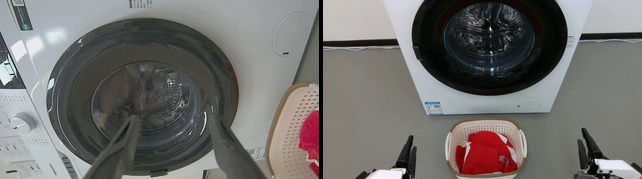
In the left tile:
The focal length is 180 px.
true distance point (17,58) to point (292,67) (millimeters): 638
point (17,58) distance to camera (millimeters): 372
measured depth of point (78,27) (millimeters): 354
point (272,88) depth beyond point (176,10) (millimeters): 115
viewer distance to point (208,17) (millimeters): 353
